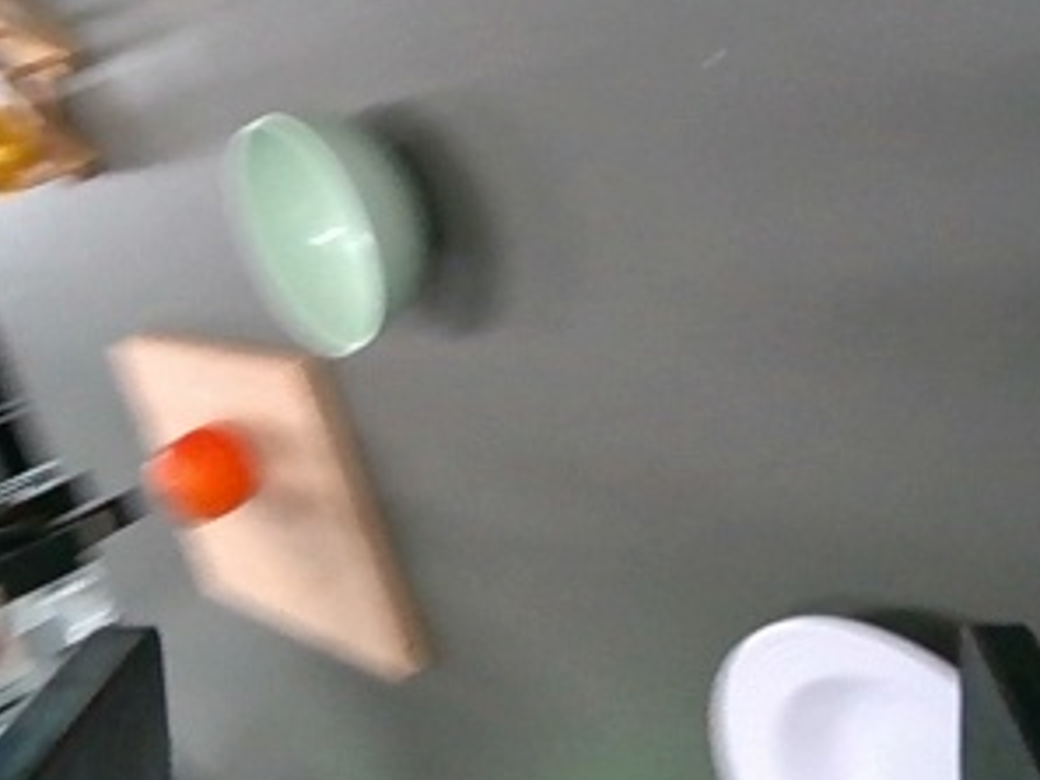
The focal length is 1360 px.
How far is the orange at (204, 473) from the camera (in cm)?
100.1
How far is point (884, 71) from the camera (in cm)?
46.9
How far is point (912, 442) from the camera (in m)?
0.523
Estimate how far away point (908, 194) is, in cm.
48.1
